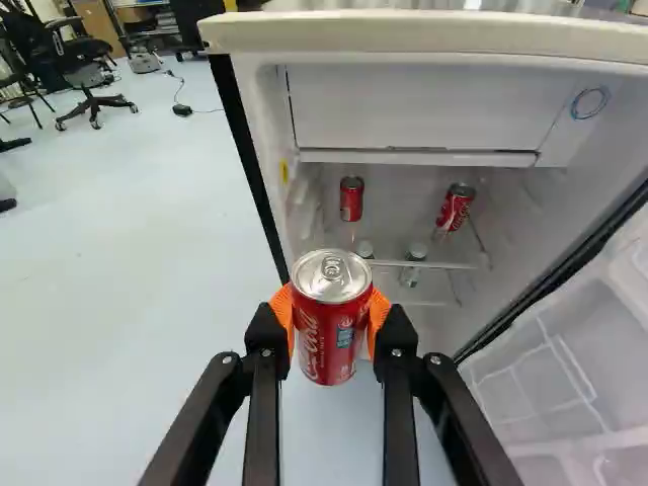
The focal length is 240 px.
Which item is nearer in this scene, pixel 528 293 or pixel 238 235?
pixel 528 293

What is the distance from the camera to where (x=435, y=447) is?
2.117 ft

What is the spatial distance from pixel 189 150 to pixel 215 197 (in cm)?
67.0

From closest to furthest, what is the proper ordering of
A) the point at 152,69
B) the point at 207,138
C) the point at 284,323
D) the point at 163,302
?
the point at 284,323 → the point at 163,302 → the point at 207,138 → the point at 152,69

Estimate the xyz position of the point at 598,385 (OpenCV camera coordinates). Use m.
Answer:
(0.303, 0.150, 0.266)

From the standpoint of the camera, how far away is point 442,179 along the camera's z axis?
2.006 feet

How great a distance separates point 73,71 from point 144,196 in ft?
4.395

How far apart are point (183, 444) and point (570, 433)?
0.449 meters

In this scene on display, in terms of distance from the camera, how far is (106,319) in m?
0.863

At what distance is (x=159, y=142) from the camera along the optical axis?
179.3 cm

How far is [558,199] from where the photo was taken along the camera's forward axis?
1.110 ft

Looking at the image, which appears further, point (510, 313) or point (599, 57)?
point (510, 313)

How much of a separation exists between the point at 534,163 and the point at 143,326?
1148 millimetres

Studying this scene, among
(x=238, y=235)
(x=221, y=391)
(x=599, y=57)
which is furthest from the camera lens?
(x=238, y=235)

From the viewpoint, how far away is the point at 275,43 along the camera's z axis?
0.195 metres

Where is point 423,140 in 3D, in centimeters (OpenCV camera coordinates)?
(11.7, -14.8, 31.5)

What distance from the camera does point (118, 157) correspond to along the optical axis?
1.655 meters

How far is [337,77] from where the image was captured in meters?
0.245

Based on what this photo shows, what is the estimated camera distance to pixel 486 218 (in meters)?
0.530

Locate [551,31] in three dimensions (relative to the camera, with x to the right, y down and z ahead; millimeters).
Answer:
(162, -166, 171)

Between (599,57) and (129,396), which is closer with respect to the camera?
(599,57)

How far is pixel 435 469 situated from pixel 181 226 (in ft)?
4.417

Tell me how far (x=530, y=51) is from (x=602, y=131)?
0.618 feet
